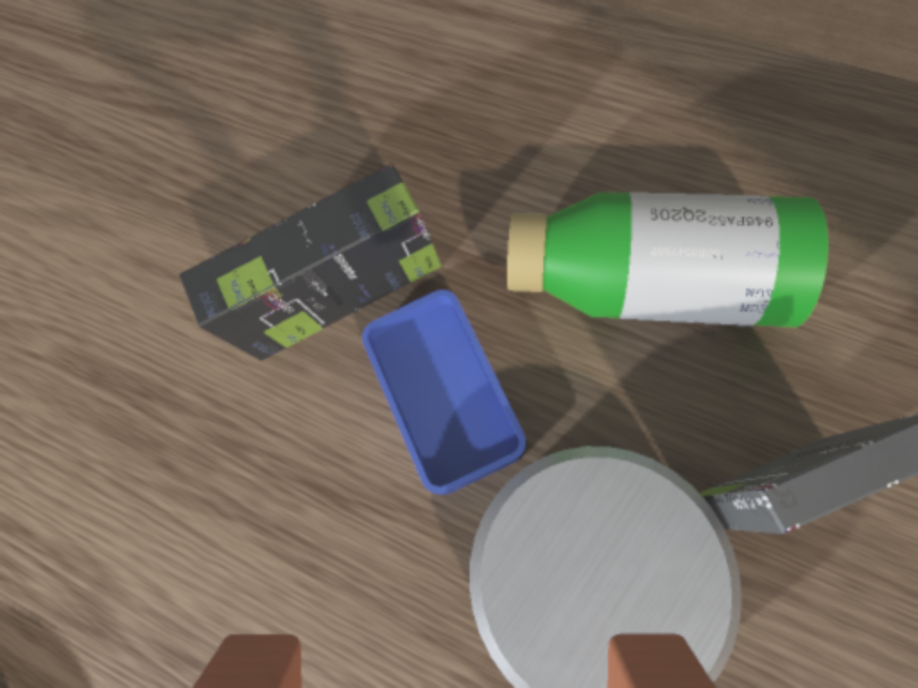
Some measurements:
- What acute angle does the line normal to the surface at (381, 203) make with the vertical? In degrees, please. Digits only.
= 0
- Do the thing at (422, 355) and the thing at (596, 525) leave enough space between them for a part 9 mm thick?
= nope
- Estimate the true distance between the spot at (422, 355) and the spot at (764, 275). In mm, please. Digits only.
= 130
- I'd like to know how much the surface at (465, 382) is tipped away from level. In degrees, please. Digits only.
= 0
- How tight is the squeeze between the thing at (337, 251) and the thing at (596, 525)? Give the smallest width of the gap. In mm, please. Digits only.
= 94
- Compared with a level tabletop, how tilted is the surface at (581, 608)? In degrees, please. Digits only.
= 0
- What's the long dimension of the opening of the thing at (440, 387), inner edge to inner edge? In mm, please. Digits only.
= 70
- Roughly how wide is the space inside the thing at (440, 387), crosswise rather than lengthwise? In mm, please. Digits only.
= 38
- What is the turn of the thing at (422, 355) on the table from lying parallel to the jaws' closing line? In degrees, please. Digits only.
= 65
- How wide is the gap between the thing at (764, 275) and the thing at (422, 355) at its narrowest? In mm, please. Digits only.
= 20
